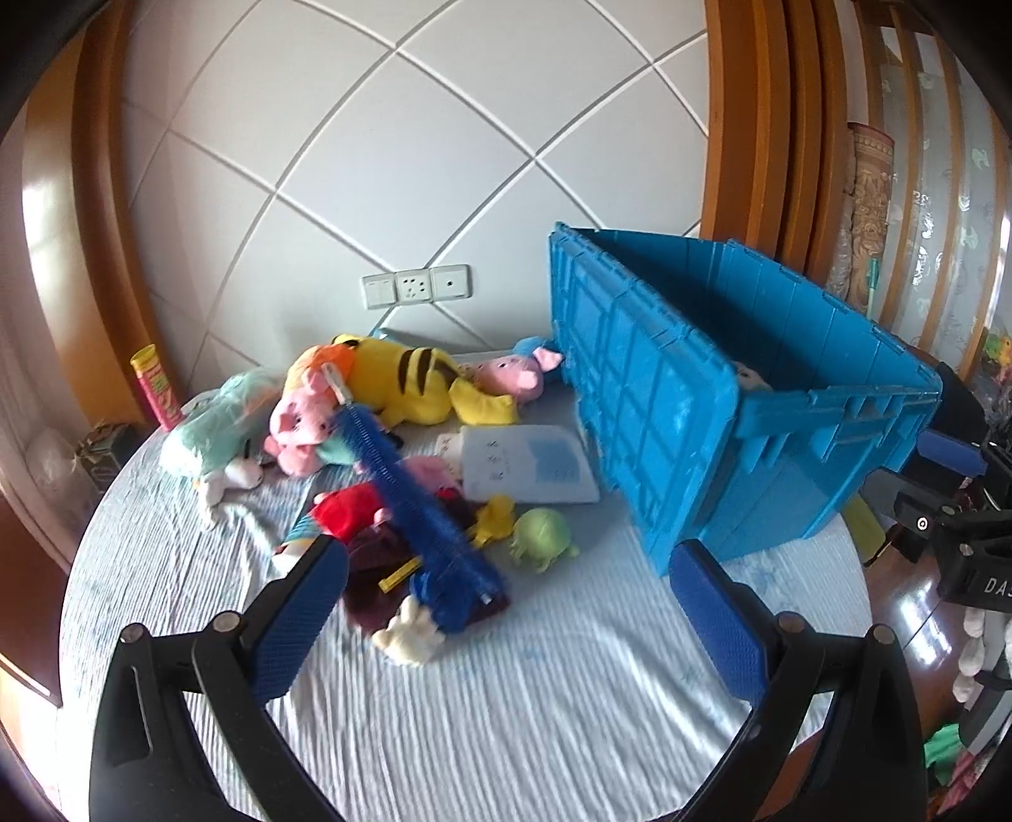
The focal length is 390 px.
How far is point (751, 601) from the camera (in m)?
0.073
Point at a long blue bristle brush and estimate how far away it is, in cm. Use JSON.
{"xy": [412, 500], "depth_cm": 43.7}
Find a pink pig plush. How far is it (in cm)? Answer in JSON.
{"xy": [516, 377], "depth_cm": 67.3}
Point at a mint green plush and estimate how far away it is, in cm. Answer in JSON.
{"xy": [215, 418], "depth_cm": 49.8}
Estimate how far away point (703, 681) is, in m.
0.323
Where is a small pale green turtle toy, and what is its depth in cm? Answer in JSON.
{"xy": [544, 538], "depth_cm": 44.5}
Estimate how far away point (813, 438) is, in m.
0.271
